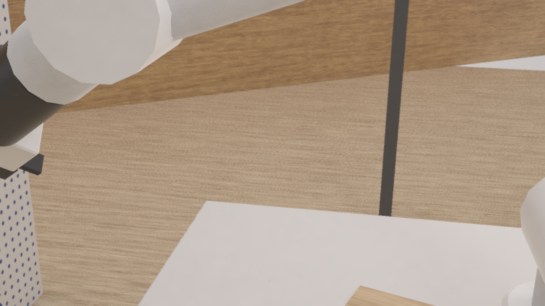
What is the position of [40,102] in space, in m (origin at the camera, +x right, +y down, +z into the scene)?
(-0.138, -0.030, 0.400)

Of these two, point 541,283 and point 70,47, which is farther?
point 541,283

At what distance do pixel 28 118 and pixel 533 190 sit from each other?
0.341 metres

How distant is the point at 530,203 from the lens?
0.464 meters

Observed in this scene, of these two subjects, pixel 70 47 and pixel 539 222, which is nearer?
pixel 70 47

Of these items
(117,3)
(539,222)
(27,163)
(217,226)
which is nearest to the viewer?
(117,3)

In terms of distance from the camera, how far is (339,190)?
2.585 m

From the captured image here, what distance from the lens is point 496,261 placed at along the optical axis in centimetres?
59.8

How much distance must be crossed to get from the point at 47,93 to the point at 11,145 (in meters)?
0.082

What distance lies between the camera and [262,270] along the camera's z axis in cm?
57.8

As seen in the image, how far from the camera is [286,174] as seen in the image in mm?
2734

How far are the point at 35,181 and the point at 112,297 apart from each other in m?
0.951

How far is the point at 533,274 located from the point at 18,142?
1.414 ft

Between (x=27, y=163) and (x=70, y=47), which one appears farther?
(x=27, y=163)

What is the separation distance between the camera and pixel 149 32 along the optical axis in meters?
0.334

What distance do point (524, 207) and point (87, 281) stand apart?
166.7cm

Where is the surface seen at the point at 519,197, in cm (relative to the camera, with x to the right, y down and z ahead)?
(93.8, 17.0, 254.9)

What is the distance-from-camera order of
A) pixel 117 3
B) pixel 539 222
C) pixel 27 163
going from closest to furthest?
pixel 117 3
pixel 539 222
pixel 27 163

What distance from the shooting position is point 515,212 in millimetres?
2421

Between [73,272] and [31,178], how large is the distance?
0.802m

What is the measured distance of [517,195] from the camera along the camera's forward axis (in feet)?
8.413

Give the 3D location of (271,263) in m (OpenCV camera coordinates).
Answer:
(-0.001, 0.097, 0.590)

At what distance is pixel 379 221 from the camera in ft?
2.199
